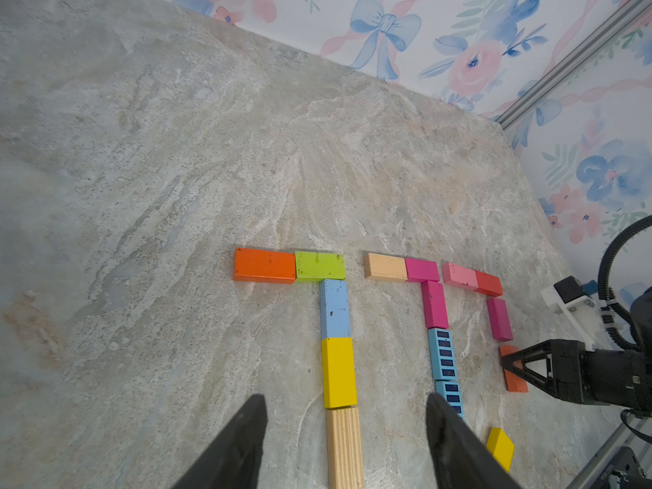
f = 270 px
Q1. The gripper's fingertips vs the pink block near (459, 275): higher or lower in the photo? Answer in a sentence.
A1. In the photo, the gripper's fingertips appear lower than the pink block near (459, 275).

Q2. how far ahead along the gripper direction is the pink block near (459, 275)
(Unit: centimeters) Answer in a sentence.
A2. Depth-wise, along the approach, the pink block near (459, 275) lies in front of the fingers by 29.8 centimeters.

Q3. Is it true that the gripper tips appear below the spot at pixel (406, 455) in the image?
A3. No.

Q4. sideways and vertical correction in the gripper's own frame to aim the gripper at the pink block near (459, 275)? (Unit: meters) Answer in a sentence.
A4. To center the pink block near (459, 275) on the tool axis, the gripper moves 0.174 meters to the right and 0.137 meters down.

